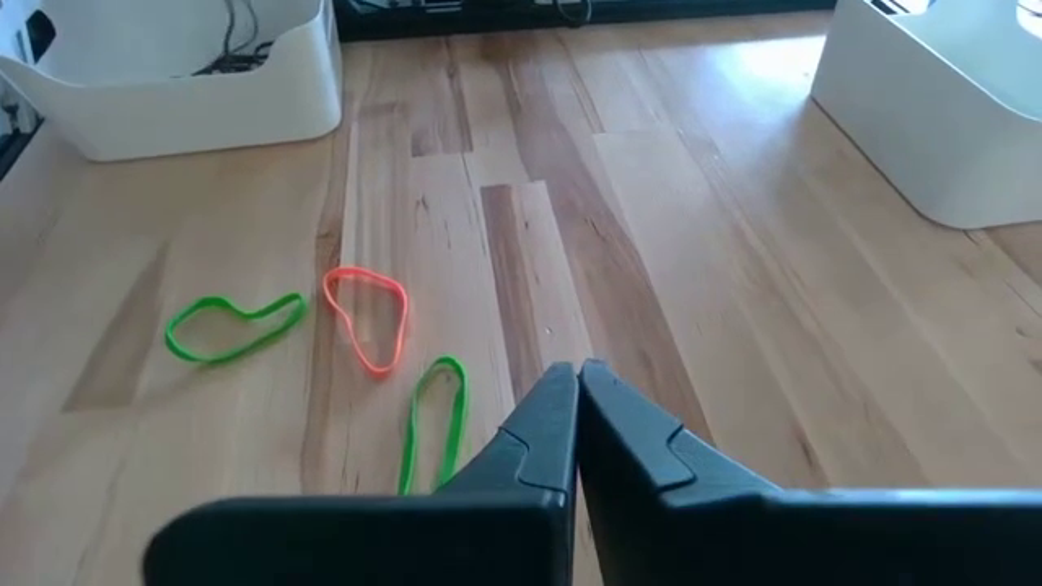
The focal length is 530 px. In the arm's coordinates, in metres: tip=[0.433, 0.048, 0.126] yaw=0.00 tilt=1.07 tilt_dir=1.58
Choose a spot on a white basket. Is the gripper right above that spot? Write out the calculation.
White basket: pixel (160, 108)
Spot straight below the gripper: (559, 557)
Error right in the picture ~ -0.252 m
Error up in the picture ~ 0.252 m
Picture right, in the arm's axes = (cos(yaw), sin(yaw)) = (cos(0.00), sin(0.00)) = (1.000, 0.000)
Picture up, in the arm's axes = (-sin(yaw), cos(yaw)) = (0.000, 1.000)
Move = error right * picture right + error up * picture up = -0.252 * (1.000, 0.000) + 0.252 * (0.000, 1.000) = (-0.252, 0.252) m
New position = tip + move = (0.433, 0.048) + (-0.252, 0.252) = (0.181, 0.300) m
Distance to move = sqrt((-0.252)**2 + 0.252**2) = 0.356 m
Lined up (within 0.02 m)? 0.356 >= 0.02, so no
